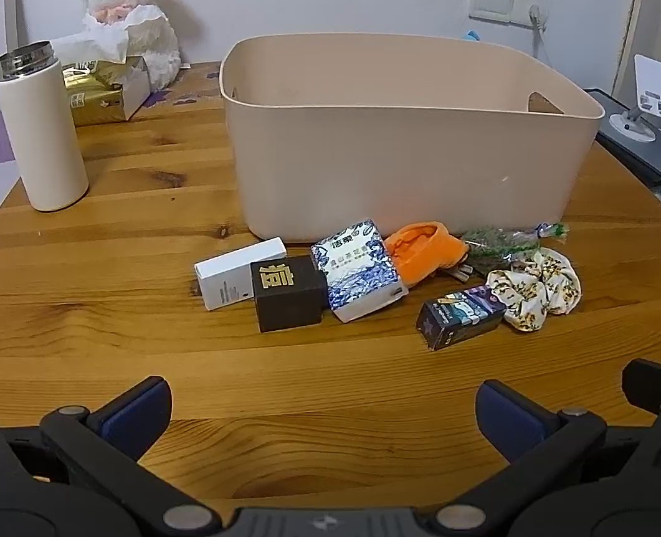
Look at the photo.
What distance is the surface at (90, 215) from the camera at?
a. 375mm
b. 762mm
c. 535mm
a. 375mm

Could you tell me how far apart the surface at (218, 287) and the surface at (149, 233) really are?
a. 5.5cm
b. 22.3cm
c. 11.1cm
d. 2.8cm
c. 11.1cm

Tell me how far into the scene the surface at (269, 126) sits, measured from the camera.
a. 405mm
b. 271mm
b. 271mm

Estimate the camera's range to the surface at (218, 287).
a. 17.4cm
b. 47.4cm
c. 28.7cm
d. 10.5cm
c. 28.7cm

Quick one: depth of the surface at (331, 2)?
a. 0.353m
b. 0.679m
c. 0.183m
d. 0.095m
b. 0.679m

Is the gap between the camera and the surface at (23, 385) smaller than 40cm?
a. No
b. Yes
b. Yes

